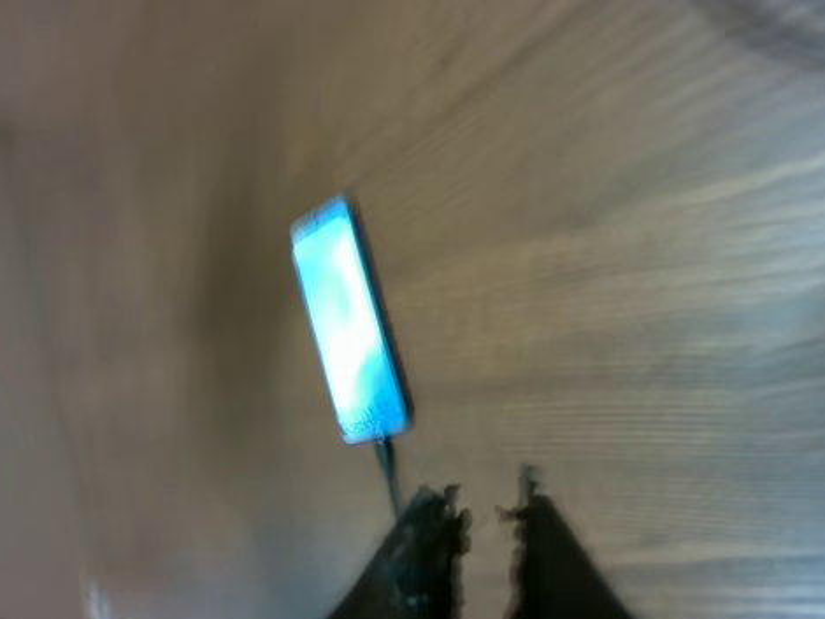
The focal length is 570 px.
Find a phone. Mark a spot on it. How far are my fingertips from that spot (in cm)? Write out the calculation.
Where the fingertips would meet: pixel (493, 522), depth ≈ 9.5 cm
Phone: pixel (334, 277), depth ≈ 40.2 cm
Forward = object depth − fingertip depth = 40.2 − 9.5 = 30.7 cm
Right of the fingertips ≈ -11.3 cm
Down from the fingertips ≈ -6.0 cm
Distance = √(forward² + right² + down²) = √(30.7² + (-11.3)² + (-6.0)²) = 33.3 cm
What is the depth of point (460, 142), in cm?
33.3
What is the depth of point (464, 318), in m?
0.347
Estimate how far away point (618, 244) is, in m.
0.282
